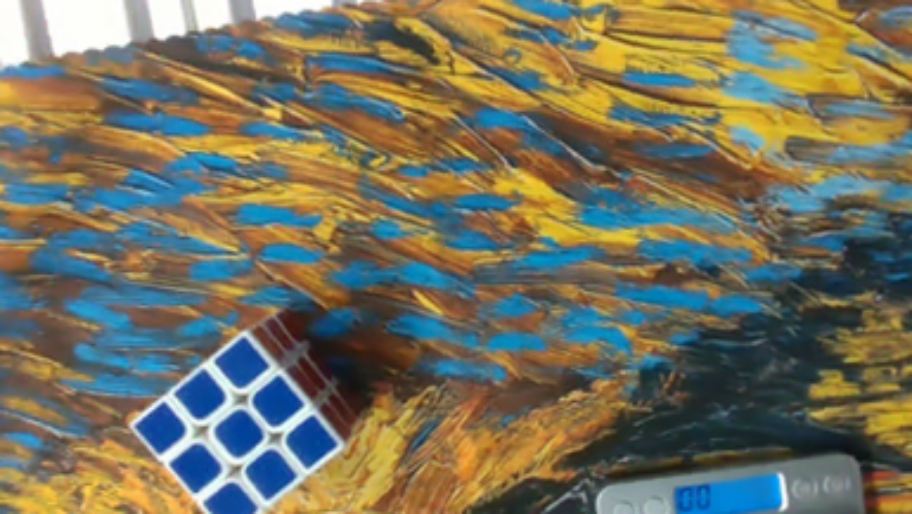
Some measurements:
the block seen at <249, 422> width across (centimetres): 7
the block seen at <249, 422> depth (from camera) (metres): 0.38
